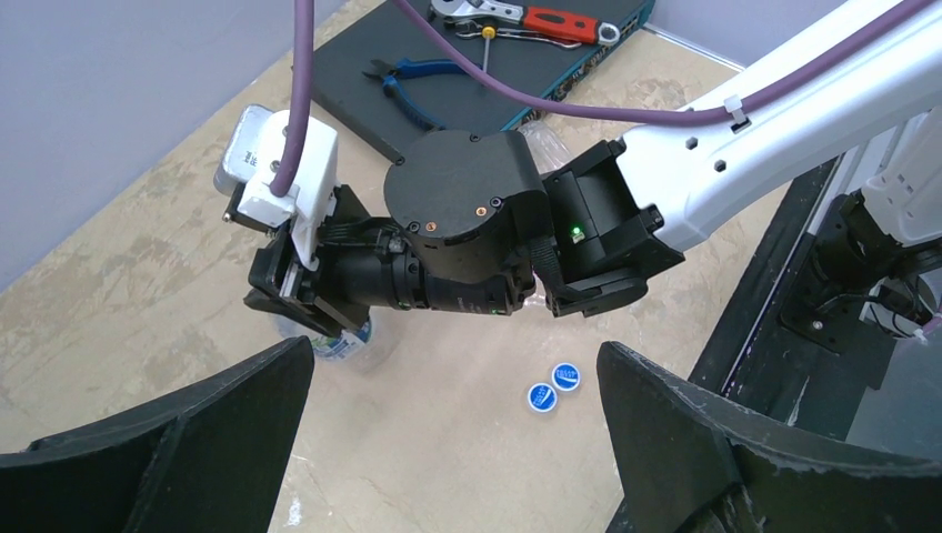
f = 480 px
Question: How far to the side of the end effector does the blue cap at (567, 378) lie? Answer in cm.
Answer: Right: 10 centimeters

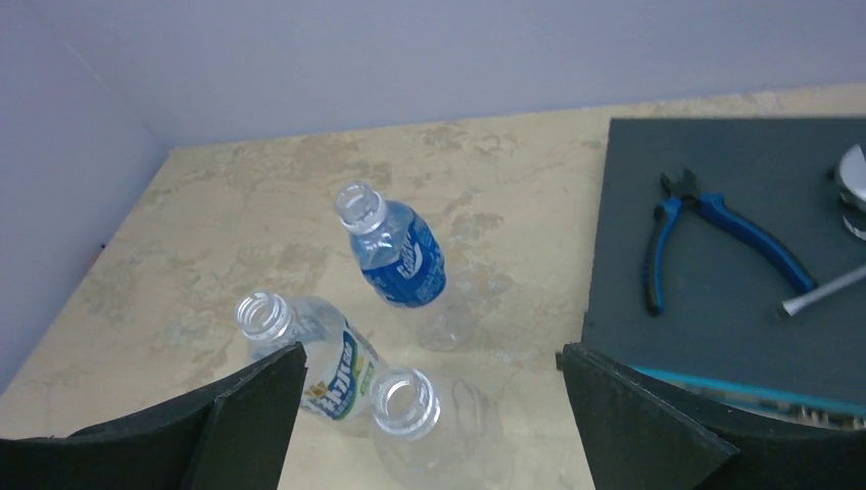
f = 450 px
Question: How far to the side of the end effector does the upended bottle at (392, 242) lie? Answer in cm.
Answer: Left: 3 centimeters

